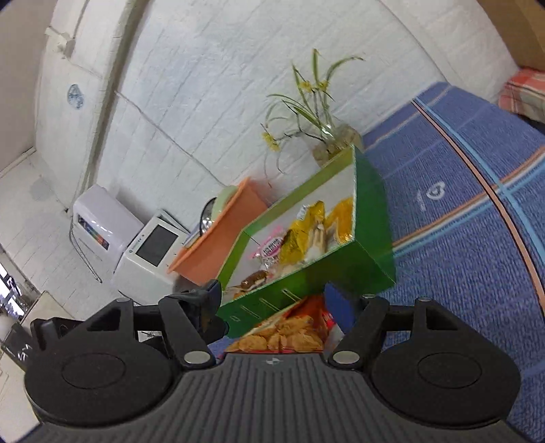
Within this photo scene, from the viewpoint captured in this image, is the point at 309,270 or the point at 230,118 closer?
the point at 309,270

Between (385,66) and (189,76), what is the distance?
1.596 ft

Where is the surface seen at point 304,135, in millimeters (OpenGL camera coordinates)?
(63, 176, -504)

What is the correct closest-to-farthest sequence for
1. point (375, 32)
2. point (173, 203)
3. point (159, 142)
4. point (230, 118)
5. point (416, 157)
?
point (416, 157) → point (375, 32) → point (230, 118) → point (159, 142) → point (173, 203)

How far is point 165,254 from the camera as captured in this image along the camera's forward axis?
33.17 inches

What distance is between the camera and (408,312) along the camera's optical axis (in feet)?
0.262

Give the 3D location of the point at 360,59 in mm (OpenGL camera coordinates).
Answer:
(188, 348, -445)

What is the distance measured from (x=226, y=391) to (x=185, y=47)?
714 mm

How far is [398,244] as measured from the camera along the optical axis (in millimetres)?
238

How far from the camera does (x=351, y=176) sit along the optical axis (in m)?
0.364

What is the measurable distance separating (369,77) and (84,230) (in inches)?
42.87

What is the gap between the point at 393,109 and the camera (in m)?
0.492

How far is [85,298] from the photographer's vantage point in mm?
931

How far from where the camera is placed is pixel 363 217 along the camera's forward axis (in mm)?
220

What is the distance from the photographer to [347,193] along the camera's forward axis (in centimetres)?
37.8

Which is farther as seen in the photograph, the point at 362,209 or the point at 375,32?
the point at 375,32

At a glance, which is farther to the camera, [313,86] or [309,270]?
[313,86]

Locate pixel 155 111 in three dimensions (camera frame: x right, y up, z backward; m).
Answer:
(-0.358, 0.330, -0.663)

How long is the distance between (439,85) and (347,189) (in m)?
0.331

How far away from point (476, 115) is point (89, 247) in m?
1.288

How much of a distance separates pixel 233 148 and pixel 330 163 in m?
0.385

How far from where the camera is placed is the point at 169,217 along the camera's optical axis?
0.929 meters

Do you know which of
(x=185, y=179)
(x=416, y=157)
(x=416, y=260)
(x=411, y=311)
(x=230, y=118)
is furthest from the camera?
(x=185, y=179)
